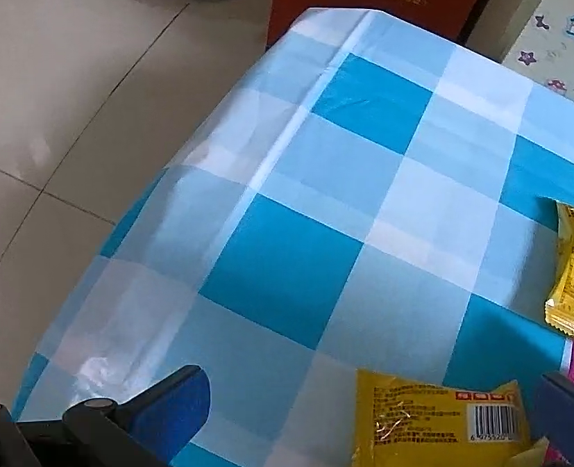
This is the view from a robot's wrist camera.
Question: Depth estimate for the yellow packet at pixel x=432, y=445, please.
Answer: 175 millimetres from the camera.

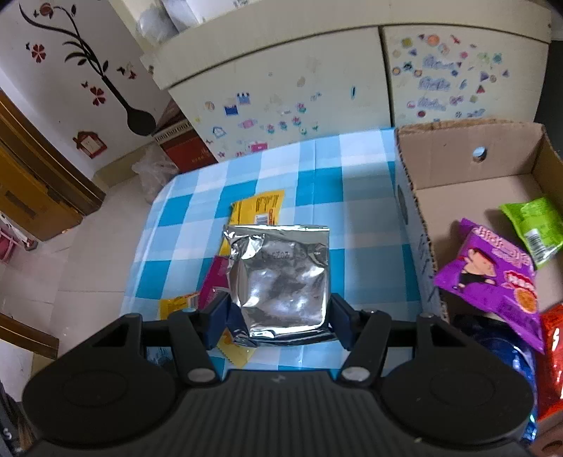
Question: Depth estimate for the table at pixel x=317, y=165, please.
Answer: 312 millimetres from the camera.

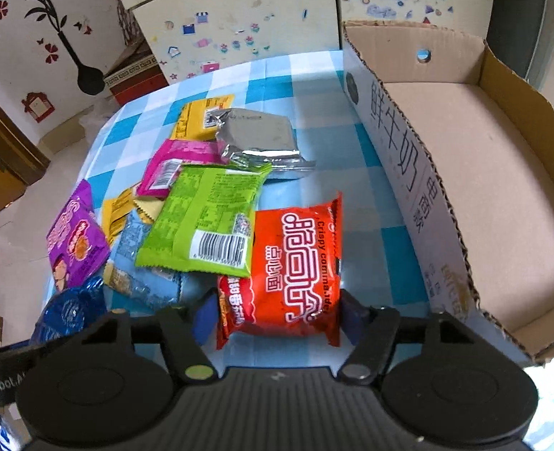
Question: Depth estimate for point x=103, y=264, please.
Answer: 189 millimetres from the camera.

